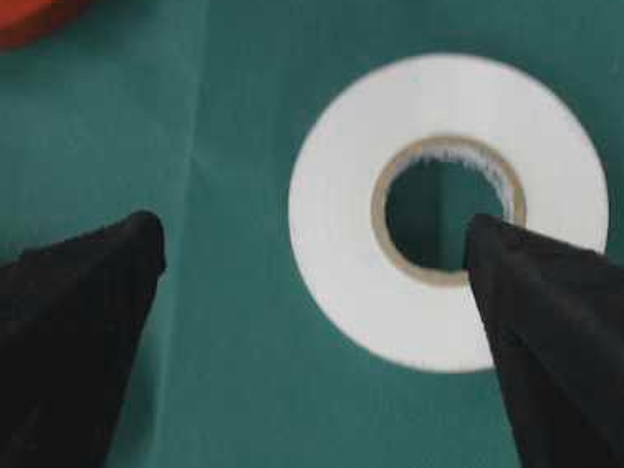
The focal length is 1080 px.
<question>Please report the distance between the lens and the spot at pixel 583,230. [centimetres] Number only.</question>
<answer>25</answer>
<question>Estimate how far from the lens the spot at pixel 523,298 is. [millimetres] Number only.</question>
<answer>125</answer>
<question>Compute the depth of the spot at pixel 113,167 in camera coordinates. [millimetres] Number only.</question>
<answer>278</answer>
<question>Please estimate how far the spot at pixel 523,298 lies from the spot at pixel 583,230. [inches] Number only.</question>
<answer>5</answer>
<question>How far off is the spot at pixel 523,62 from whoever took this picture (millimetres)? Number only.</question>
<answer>276</answer>
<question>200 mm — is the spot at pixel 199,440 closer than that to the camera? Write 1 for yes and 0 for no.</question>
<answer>0</answer>
